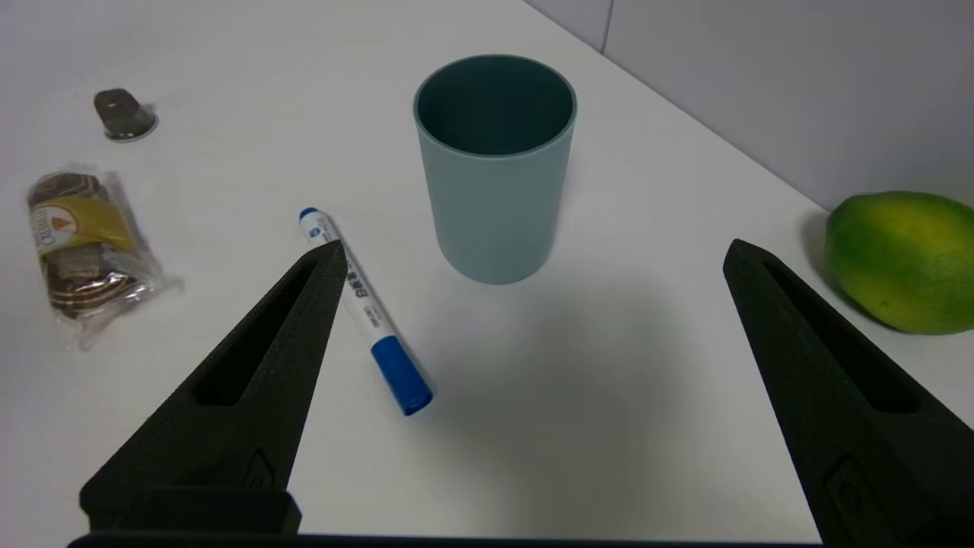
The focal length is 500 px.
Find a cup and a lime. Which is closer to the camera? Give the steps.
Cup: pixel (494, 168), depth ≈ 20.9 cm
Lime: pixel (902, 258), depth ≈ 24.9 cm
Compare the depths: 20.9 < 24.9
Answer: cup
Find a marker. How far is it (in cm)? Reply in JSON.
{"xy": [366, 313], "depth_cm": 26.6}
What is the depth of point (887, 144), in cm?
28.1
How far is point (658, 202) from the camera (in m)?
0.333
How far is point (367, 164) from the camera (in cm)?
35.0
